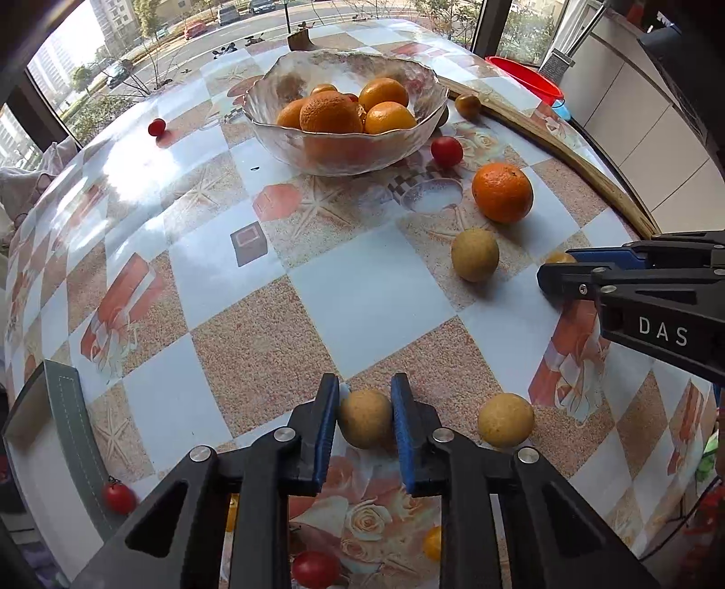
If I'm looking through this camera, how far away is the spot at (x=453, y=219), in metres? Roughly is fine.

0.16 metres

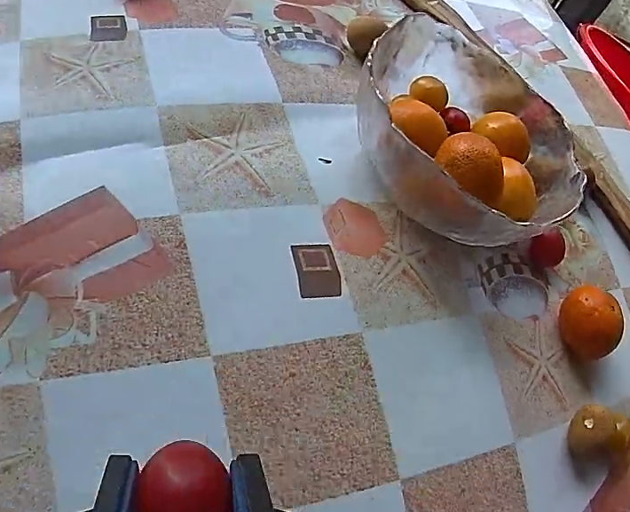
If I'm looking through this camera, how far away is the spot at (x=497, y=174), in metres? Roughly is fine.

0.23 metres

